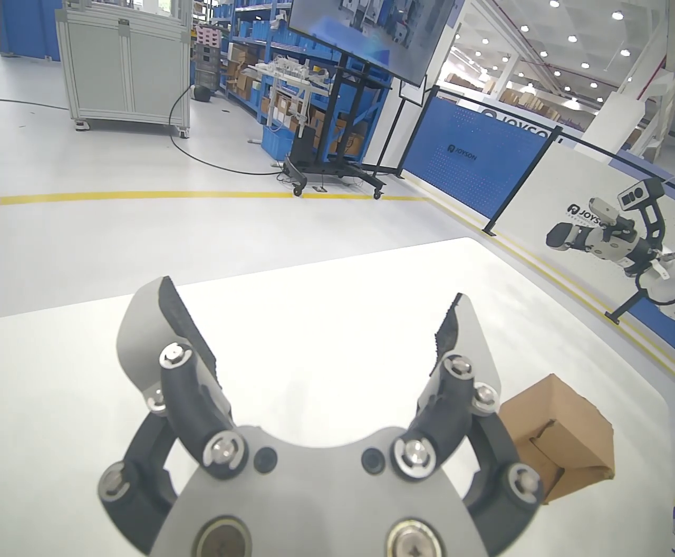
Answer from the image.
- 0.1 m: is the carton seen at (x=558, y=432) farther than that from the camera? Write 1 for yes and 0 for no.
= 1
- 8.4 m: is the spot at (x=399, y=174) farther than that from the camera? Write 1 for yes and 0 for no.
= 0
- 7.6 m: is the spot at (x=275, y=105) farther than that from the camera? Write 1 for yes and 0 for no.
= 0
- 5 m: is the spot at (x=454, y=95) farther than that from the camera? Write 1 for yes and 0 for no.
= 0
